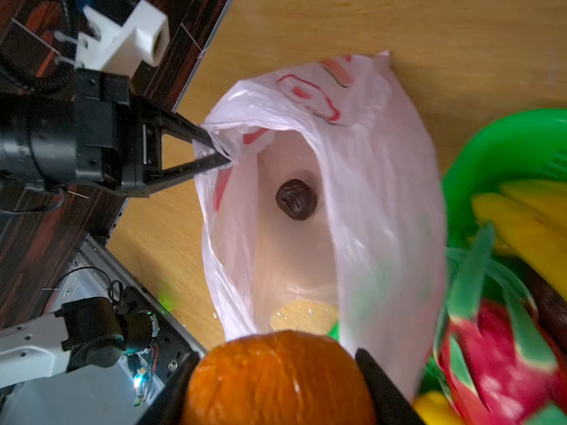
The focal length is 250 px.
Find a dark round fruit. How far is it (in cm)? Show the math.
Pixel: (297, 201)
Edges: (282, 185), (311, 214)
Size in the image = sqrt((311 - 282)^2 + (214 - 185)^2) = 41 px
Physical size ≈ 6.1 cm
Distance = focal length * physical size / size in the image = 250 * 6.1 / 41 = 37.2 cm
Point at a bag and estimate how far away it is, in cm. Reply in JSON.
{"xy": [322, 123], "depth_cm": 17.3}
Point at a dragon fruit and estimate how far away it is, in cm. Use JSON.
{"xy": [523, 404], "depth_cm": 18.9}
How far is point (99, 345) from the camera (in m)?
0.346
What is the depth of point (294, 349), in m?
0.073
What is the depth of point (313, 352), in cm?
7.3
